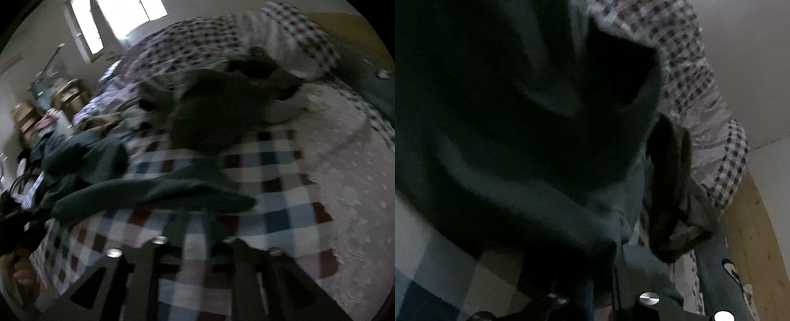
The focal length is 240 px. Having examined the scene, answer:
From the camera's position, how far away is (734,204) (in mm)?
1198

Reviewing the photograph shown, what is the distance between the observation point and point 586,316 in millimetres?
70

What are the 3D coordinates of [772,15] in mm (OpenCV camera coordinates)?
(988, -867, 888)

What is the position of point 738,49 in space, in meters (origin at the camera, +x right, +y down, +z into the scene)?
(0.798, -0.653, 1.071)

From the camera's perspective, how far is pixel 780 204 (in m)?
1.056

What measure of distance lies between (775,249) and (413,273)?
52.67 inches

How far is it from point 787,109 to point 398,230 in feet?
6.030

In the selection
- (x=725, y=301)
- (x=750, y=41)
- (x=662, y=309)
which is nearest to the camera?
(x=662, y=309)

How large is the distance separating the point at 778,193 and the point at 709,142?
733mm

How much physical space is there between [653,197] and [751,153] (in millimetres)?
1454

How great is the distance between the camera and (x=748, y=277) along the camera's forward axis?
0.864m

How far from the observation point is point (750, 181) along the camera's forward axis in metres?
1.253

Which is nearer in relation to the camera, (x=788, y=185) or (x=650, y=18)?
(x=650, y=18)

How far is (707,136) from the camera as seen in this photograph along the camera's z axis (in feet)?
2.873

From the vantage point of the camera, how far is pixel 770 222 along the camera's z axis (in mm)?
1008

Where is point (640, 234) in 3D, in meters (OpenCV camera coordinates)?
(0.071, 0.108, 0.341)

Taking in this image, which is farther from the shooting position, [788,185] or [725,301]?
[788,185]

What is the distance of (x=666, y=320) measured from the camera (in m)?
0.060

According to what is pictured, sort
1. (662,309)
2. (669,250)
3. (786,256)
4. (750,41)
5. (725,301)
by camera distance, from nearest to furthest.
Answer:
(662,309) < (669,250) < (725,301) < (786,256) < (750,41)

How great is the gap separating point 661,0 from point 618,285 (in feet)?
2.715

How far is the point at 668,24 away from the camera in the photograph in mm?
706

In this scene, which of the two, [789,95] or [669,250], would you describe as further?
[789,95]

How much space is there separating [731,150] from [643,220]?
680 millimetres
